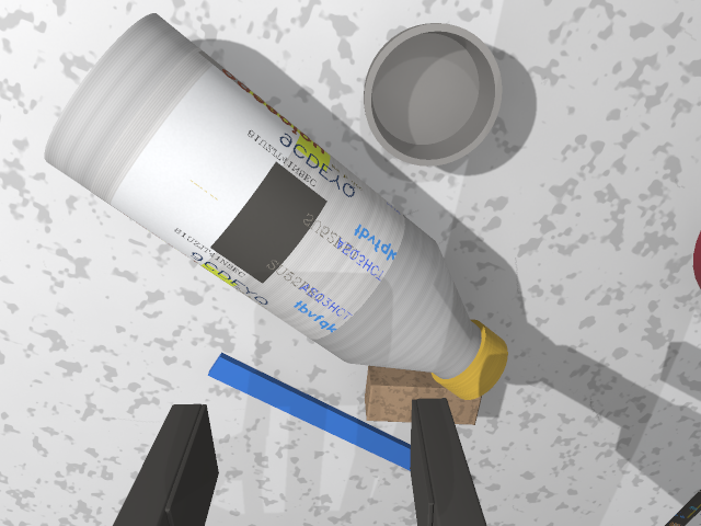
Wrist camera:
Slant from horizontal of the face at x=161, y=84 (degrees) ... 42
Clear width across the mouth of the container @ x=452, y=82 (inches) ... 1.7
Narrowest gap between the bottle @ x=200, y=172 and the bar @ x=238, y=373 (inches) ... 2.0
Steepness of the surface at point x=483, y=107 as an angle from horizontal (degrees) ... 84
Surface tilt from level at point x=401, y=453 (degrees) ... 1
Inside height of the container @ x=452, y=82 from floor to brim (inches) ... 0.6
